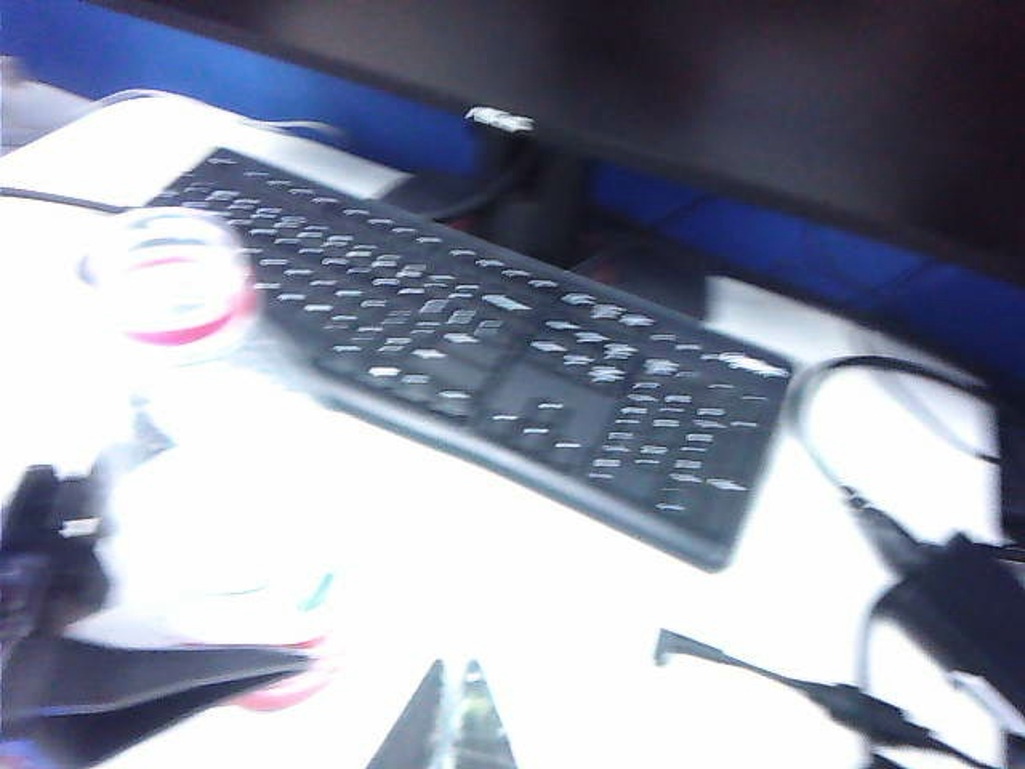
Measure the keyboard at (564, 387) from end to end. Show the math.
Actual size ≈ 33.7 cm
Opposite edges: (250, 256), (761, 470)
Apparent size = √((761 − 250)² + (470 − 256)²) = 554 px
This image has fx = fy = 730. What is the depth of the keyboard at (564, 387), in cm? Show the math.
Distance from the camera = focal length × actual size ÷ apparent size = 730 × 33.7 ÷ 554 = 44.4 cm
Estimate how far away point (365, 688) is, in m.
0.32
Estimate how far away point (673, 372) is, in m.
0.43
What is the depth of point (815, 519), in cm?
39.7
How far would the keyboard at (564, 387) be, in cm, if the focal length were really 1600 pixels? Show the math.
Distance from the camera = focal length × actual size ÷ apparent size = 1600 × 33.7 ÷ 554 = 97.3 cm
